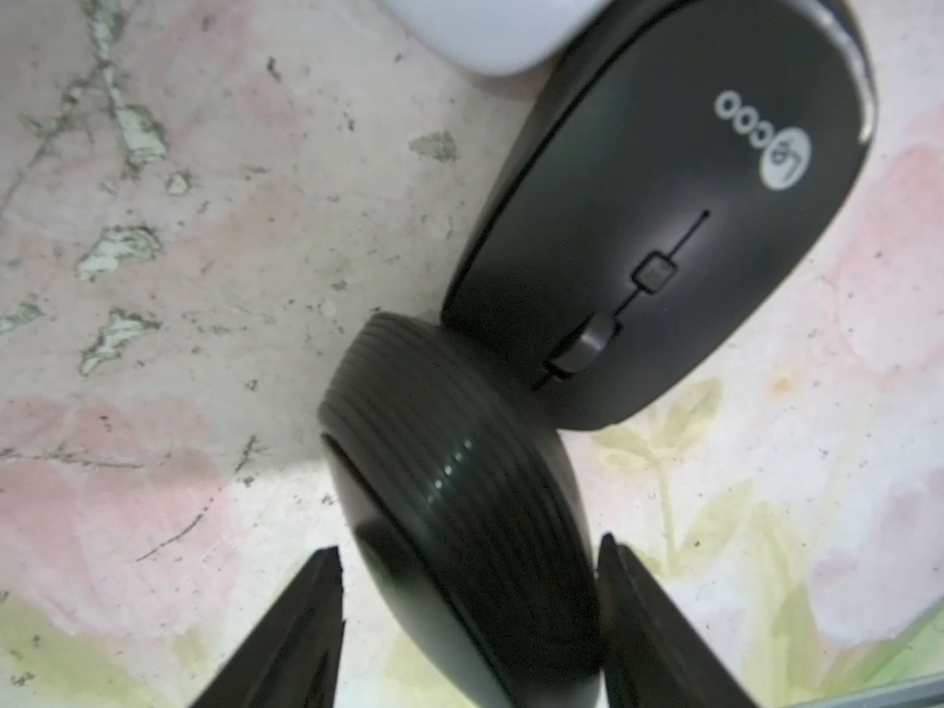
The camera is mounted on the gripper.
In the wrist camera image, what side-to-side and up-down translation aligns the tool tip with the tipped black mouse seen at (463, 526)? Round it. Answer in a sentence. The sideways and vertical offset from the gripper's axis to the tipped black mouse seen at (463, 526) is 0 inches to the left and 1 inch up.
